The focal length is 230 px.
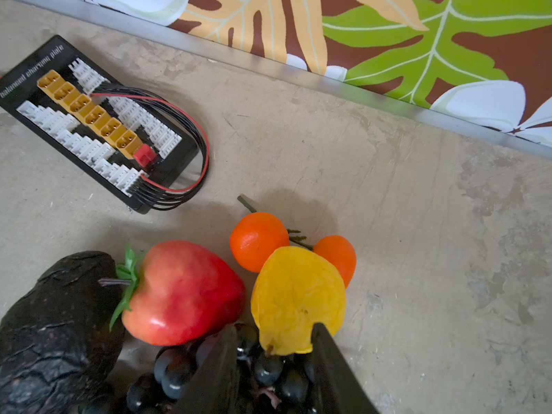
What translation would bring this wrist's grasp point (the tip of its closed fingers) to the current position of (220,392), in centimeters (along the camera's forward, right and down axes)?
(-2.5, -1.6, 0.2)

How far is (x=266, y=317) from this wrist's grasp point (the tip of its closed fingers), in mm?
29

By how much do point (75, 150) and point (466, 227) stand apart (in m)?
0.35

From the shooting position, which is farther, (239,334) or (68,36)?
(68,36)

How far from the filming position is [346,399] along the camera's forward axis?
6.1 centimetres

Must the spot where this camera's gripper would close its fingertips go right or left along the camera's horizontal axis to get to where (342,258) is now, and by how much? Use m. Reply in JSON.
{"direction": "right", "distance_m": 0.048}

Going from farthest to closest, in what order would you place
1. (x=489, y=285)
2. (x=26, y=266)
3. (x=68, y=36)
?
(x=489, y=285)
(x=68, y=36)
(x=26, y=266)

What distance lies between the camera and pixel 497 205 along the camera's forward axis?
0.25 m

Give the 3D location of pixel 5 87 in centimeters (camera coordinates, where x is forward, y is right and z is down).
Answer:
(16.6, -19.9, -8.2)

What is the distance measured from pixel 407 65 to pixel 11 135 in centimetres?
35.6

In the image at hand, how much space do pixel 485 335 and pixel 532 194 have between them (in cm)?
15.9

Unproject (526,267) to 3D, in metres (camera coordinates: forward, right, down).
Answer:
(0.238, 0.250, 0.057)

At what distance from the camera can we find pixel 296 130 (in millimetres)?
223

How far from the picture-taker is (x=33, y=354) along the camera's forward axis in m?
0.11

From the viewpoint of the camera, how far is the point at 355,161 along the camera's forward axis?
0.746 feet

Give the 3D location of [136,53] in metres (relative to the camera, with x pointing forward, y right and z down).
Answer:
(0.208, -0.127, -0.130)

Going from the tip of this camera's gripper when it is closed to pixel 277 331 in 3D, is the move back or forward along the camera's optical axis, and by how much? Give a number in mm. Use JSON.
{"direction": "forward", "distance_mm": 24}

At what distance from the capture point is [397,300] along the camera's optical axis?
206mm

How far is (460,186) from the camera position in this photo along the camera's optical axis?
0.24m

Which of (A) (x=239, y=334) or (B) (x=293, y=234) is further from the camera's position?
(B) (x=293, y=234)

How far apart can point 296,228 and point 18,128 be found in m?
0.23

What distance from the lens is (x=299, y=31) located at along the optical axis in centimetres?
22.6

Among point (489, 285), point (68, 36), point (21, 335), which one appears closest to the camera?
point (21, 335)

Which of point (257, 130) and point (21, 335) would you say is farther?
point (257, 130)

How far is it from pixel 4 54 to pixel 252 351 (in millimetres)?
294

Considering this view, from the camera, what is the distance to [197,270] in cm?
14.0

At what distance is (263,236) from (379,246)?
0.383 feet
